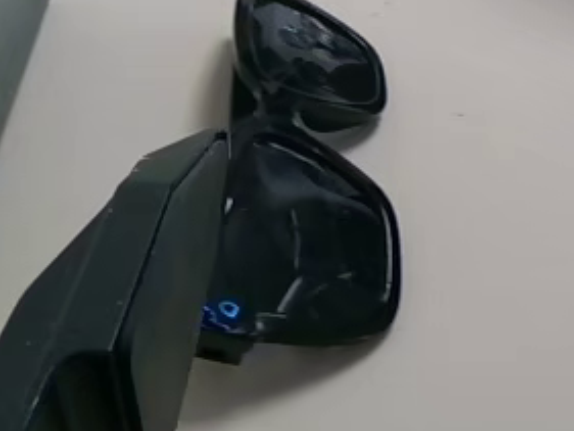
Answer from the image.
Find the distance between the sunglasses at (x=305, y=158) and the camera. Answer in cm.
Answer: ~22.7 cm.
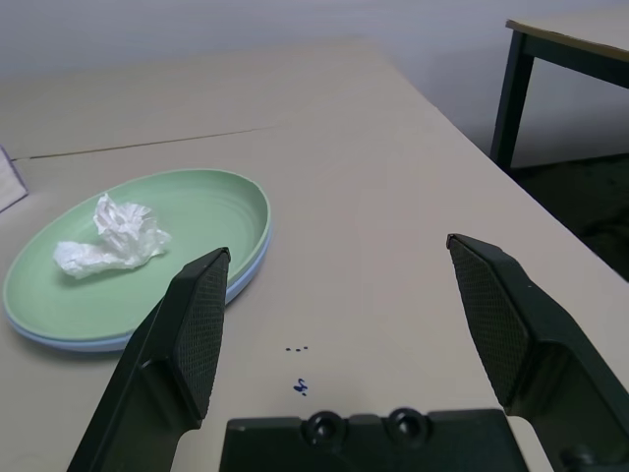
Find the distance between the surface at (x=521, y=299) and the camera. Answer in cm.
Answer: ~8.9 cm.
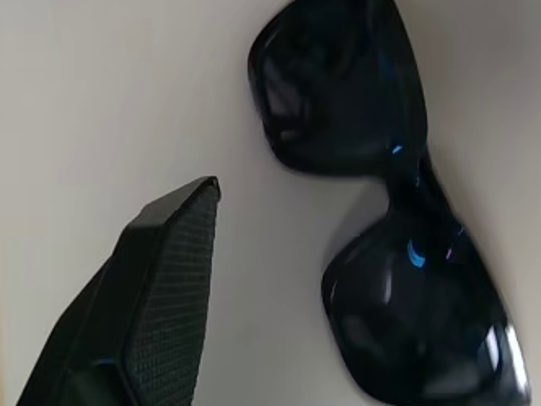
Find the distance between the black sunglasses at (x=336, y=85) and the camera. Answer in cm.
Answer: ~18.5 cm.
